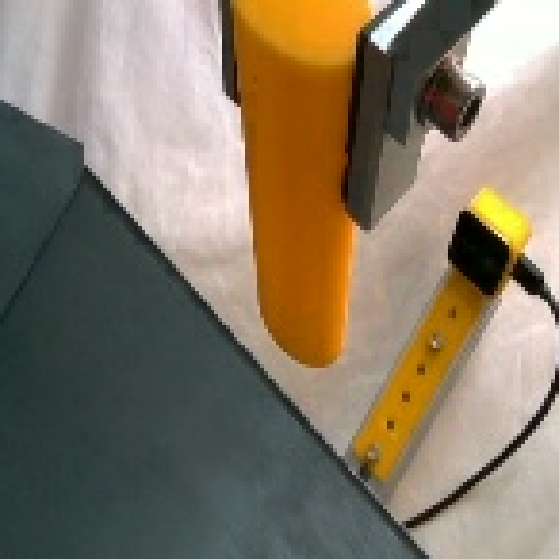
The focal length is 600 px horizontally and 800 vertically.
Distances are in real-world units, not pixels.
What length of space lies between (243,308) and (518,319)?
0.228 metres

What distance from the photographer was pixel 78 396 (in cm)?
41.6

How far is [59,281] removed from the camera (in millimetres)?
463

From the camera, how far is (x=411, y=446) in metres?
0.469

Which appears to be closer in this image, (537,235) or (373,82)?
(373,82)

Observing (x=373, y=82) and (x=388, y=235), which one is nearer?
(x=373, y=82)

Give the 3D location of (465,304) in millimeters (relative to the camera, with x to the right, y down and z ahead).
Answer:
(137, 14, 444)

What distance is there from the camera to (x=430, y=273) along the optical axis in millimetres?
495

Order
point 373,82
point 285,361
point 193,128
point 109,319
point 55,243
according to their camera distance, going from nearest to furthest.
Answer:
point 373,82, point 109,319, point 55,243, point 285,361, point 193,128

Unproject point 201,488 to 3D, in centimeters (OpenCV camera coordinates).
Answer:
(-5.1, 10.1, 39.3)

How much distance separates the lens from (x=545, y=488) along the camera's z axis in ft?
1.471

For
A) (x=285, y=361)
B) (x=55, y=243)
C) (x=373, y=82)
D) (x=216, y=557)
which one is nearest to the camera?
(x=373, y=82)

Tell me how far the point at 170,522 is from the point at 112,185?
1.023ft

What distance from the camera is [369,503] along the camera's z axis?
40.2cm

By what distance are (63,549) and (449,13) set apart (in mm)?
346

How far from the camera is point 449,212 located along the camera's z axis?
1.608 ft

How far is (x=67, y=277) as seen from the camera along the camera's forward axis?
0.467 meters

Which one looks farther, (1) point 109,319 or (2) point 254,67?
(1) point 109,319

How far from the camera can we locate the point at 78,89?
0.650m

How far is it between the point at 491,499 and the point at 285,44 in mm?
418

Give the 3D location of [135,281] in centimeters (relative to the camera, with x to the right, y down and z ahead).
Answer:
(-11.3, 0.1, 47.2)

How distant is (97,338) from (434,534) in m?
0.286

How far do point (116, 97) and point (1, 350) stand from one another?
0.273 meters
